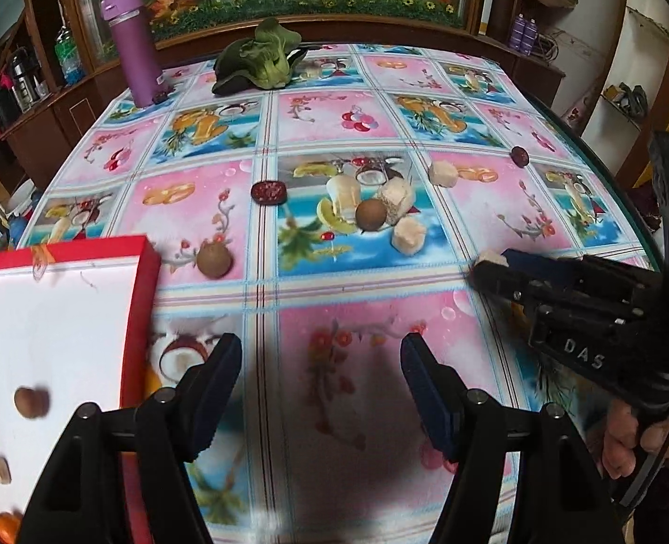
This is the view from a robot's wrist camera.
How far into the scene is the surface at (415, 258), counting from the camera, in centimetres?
Approximately 19.3 cm
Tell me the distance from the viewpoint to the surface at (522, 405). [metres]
Approximately 0.137 m
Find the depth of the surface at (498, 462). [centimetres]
Approximately 5.0 cm
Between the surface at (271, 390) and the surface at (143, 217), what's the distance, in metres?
Approximately 0.182 m
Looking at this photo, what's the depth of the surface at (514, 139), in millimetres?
Approximately 301 mm
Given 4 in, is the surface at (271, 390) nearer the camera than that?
No
